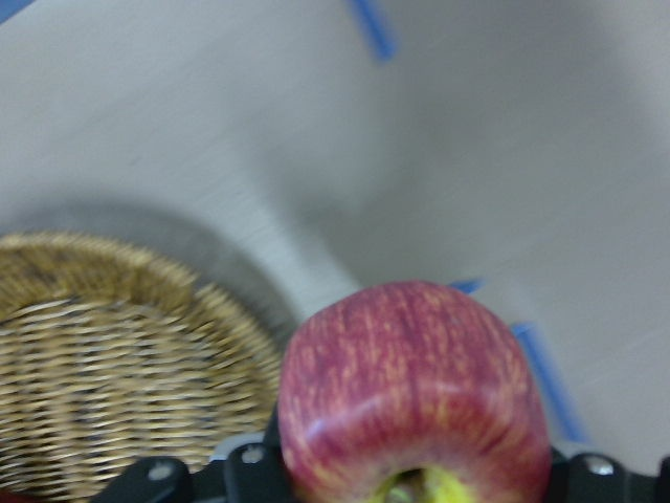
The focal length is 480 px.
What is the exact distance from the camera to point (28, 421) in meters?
0.258

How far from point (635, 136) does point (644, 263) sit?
66 millimetres

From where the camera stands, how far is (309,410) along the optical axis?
9.8cm

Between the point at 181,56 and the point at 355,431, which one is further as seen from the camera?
the point at 181,56

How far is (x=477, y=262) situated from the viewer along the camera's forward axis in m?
0.253

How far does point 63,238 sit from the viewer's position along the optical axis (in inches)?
9.26

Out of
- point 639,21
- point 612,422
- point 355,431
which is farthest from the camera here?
point 612,422

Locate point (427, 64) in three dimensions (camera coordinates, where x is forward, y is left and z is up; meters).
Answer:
(0.242, -0.044, 0.093)

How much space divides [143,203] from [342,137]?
0.108 metres

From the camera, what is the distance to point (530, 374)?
109mm

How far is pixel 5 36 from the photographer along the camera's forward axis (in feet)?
0.786

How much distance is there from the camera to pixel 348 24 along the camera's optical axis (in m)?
0.239

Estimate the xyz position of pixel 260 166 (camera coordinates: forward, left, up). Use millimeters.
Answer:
(247, 41, 43)

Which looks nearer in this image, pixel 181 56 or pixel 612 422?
pixel 181 56

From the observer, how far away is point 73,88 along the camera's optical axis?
243 millimetres

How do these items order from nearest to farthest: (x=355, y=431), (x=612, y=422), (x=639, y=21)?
(x=355, y=431) → (x=639, y=21) → (x=612, y=422)

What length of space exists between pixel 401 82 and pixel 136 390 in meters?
0.210

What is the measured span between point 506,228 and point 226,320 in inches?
6.02

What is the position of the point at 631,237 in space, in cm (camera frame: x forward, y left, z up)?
(25.2, -15.2, 0.7)

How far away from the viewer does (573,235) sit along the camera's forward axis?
0.826 ft

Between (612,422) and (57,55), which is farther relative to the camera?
(612,422)

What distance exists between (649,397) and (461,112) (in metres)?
0.185

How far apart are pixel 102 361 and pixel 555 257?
0.799 ft
